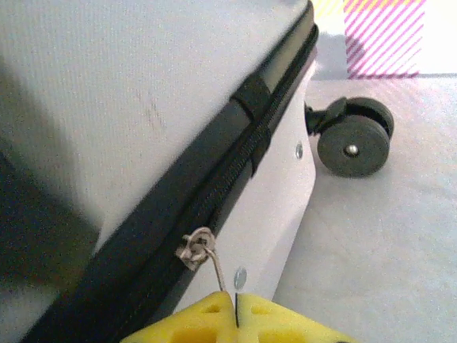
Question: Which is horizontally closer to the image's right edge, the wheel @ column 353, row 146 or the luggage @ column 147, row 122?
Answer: the wheel

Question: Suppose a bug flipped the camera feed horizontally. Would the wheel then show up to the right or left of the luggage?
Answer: left

